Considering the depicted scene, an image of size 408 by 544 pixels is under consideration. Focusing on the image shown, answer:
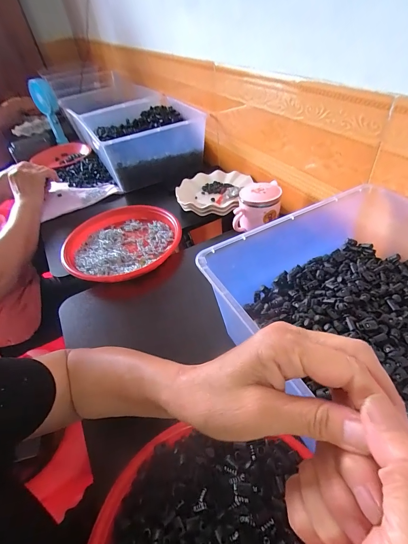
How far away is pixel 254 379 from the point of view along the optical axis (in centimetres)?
15.8

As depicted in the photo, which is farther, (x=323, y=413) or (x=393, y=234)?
(x=393, y=234)

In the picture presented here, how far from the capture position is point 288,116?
20.81 inches

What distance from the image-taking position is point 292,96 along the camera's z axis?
1.649 ft

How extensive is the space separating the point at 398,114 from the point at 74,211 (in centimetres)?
70.4

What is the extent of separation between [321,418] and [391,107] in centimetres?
40.7

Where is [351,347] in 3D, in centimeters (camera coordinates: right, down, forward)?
(8.4, 4.3, 16.1)

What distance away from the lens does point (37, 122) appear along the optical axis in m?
1.258

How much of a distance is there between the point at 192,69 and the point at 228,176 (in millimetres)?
309

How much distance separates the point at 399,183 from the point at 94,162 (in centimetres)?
82.2

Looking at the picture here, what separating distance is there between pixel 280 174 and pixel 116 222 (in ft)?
1.287

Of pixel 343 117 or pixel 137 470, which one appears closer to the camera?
pixel 137 470

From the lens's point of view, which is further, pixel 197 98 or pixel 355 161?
pixel 197 98

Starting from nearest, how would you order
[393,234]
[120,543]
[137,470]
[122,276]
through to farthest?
1. [120,543]
2. [137,470]
3. [393,234]
4. [122,276]

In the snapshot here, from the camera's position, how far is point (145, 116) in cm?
91.0

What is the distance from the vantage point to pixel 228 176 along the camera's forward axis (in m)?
0.738

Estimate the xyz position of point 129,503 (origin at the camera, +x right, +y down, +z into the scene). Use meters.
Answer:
(-0.072, 0.224, 0.275)

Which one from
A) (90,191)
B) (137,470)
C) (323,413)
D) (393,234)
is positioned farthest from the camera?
(90,191)

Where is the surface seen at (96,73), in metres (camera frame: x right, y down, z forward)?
(-0.558, -1.033, 1.471)

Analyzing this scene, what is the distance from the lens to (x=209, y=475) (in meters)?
0.282

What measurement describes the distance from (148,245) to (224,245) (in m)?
0.278

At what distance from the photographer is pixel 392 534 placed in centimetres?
11.1

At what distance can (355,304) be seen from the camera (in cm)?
34.2
